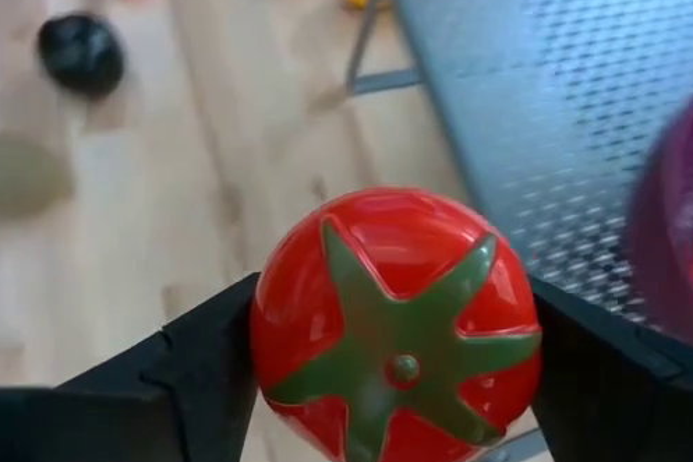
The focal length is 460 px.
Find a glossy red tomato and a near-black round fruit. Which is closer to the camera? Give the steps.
Glossy red tomato: at (396, 330), depth ~ 7.4 cm
Near-black round fruit: at (80, 48), depth ~ 31.2 cm
Depths: 7.4 < 31.2
Closer: glossy red tomato
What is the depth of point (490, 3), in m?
0.263
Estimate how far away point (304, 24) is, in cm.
40.2
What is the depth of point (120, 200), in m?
0.326
